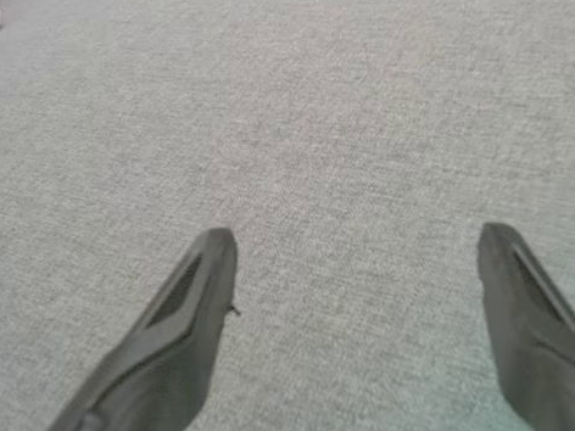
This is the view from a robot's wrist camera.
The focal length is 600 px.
the spot at pixel (408, 67) distance from lens: 8.0 inches
estimated 3D distance, the spot at pixel (217, 274) to the spot at pixel (568, 261): 3.2 inches
closer to viewer the spot at pixel (129, 298) vs the spot at pixel (217, 274): The spot at pixel (217, 274)
the spot at pixel (155, 194) distance to camera: 7.9 inches
sensor-to-spot at pixel (301, 427) distance: 5.1 inches
range offset the spot at pixel (87, 56) behind the spot at pixel (568, 261): 6.8 inches
